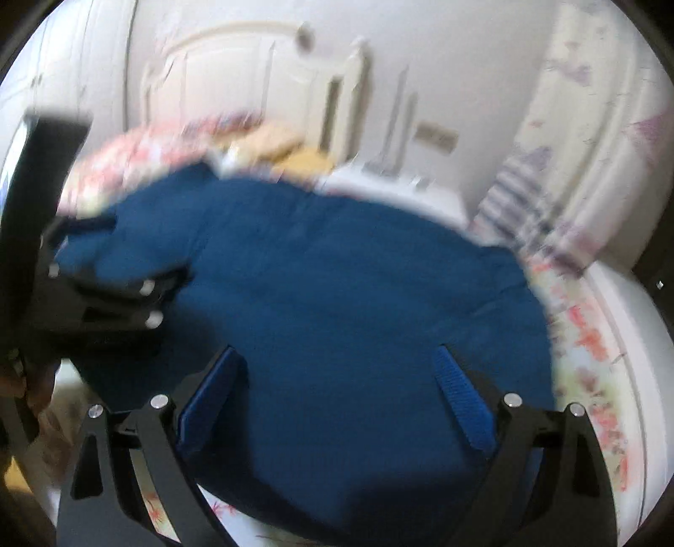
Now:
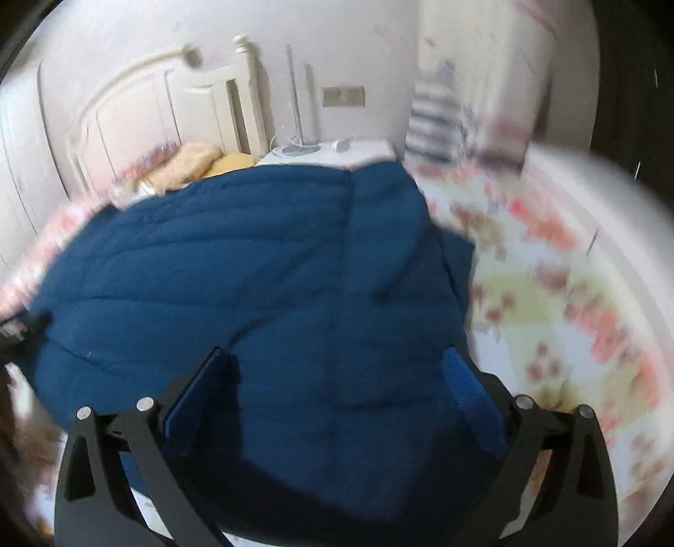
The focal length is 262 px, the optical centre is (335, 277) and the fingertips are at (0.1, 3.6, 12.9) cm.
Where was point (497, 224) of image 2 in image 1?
[561, 325]
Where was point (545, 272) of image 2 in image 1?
[584, 375]
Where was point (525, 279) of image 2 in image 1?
[572, 377]
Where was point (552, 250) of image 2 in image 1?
[591, 358]
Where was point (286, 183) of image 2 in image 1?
[434, 243]
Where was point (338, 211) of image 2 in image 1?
[486, 292]
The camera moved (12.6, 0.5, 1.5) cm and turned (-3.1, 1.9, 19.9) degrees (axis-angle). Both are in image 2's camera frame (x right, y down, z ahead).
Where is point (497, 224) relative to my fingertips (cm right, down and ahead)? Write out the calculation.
Match in image 1: (561, 325)
Lens distortion: too large to triangulate
Depth ~ 25.6 cm
Right of the camera ~ 18.7 cm
Down from the camera ~ -6.2 cm
Offset = (right, down, depth) - fingertips = (18.7, -6.2, 25.6) - (0.1, 3.6, 12.9) = (18.6, -9.8, 12.7) cm
Is that point where the fingertips would close? no
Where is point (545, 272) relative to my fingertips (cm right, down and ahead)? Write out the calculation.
Match in image 1: (584, 375)
Lens distortion: too large to triangulate
Depth ~ 19.6 cm
Right of the camera ~ 20.6 cm
Down from the camera ~ -0.5 cm
Offset = (right, down, depth) - fingertips = (20.6, -0.5, 19.6) - (0.1, 3.6, 12.9) = (20.5, -4.1, 6.7) cm
Is that point where the fingertips would close? no
